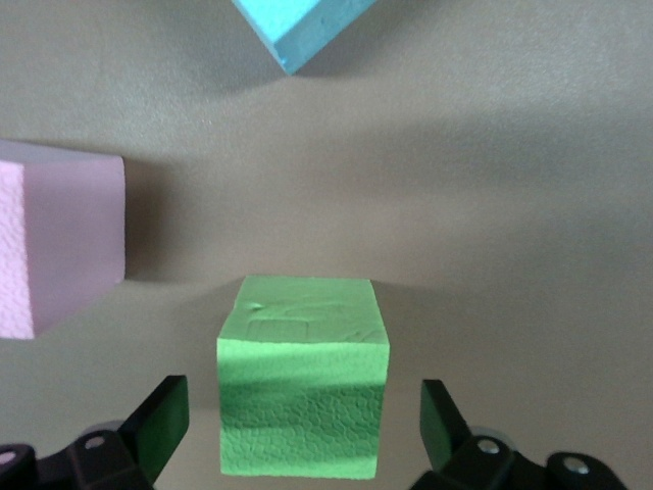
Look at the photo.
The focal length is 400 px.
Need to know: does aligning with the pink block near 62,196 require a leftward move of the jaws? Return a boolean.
true
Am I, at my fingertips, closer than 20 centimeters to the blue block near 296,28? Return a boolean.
true
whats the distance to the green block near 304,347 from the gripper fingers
The green block near 304,347 is 3.8 centimeters away.
